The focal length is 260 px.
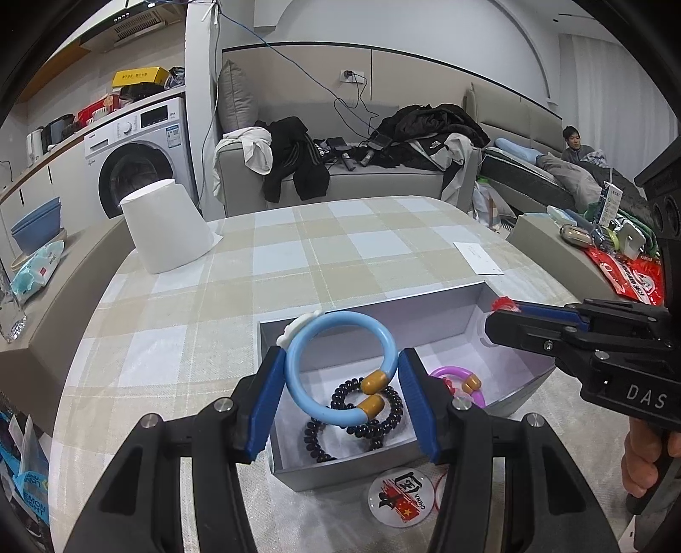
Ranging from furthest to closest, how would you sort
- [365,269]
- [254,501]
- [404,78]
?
[404,78]
[365,269]
[254,501]

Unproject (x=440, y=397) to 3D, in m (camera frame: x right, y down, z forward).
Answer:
(0.034, 0.037, 0.079)

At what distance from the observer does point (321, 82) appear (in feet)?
4.35

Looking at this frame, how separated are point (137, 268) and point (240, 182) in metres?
0.76

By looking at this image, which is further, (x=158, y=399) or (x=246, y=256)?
(x=246, y=256)

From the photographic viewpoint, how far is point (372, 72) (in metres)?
1.34

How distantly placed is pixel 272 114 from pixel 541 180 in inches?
70.49

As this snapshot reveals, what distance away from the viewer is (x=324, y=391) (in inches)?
7.47

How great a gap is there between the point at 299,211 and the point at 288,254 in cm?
16.0

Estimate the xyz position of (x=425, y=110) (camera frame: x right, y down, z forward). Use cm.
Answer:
(48.0, -101.8, 116.9)

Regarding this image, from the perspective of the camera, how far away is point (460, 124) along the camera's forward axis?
1126 mm

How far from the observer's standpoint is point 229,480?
0.155 ft

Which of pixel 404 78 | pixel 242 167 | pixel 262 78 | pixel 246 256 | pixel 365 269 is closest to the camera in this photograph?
pixel 365 269

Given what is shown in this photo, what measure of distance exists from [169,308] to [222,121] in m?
1.26

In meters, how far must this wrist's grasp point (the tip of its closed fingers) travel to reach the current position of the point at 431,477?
0.11

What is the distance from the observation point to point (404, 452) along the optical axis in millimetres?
112

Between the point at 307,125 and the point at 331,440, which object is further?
the point at 307,125

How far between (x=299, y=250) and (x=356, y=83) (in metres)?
1.70

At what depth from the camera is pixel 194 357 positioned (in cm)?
21.0

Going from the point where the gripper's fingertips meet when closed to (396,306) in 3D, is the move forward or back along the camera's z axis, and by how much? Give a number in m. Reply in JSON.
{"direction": "forward", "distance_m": 0.054}

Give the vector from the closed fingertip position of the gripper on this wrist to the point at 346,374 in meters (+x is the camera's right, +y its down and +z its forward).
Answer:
(0.005, 0.032, 0.072)

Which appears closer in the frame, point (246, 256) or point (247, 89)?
point (246, 256)

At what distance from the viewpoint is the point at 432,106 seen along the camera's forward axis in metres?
1.57

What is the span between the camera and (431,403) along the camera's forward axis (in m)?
0.08

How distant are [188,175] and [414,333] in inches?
50.98

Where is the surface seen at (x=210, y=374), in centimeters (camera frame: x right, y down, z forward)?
(-11.2, 7.2, 19.7)

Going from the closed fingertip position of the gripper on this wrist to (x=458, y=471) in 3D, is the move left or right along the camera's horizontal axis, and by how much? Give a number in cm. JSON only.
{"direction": "right", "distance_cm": 3.0}
